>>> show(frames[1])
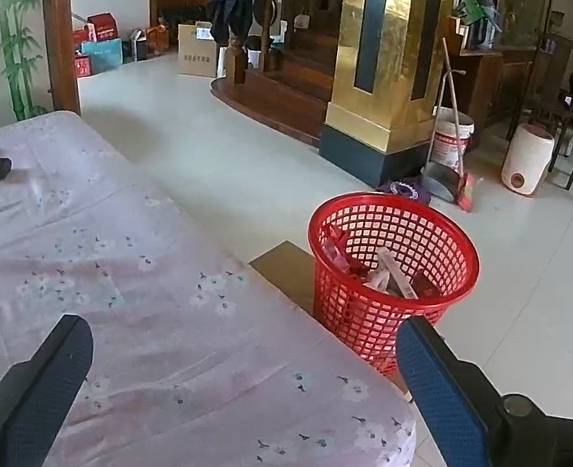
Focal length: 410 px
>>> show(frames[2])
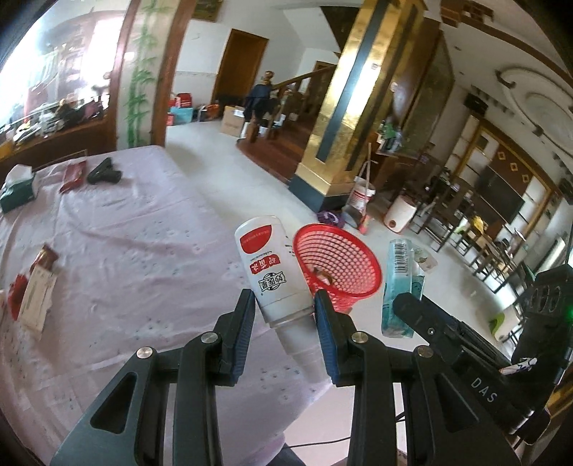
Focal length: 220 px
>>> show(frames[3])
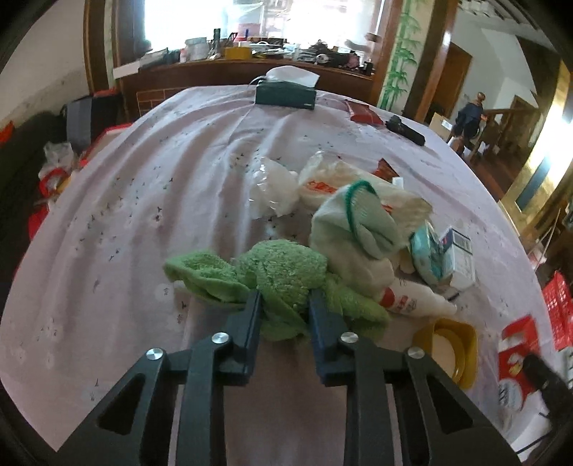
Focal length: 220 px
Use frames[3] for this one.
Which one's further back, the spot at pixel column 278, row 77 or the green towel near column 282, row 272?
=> It would be the spot at pixel column 278, row 77.
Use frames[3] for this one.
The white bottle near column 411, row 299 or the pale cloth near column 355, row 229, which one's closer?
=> The nearer one is the pale cloth.
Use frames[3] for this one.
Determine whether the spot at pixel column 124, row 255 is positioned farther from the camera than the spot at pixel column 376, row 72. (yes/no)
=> no
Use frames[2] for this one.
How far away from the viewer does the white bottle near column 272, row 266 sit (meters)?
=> 0.11 metres or so.
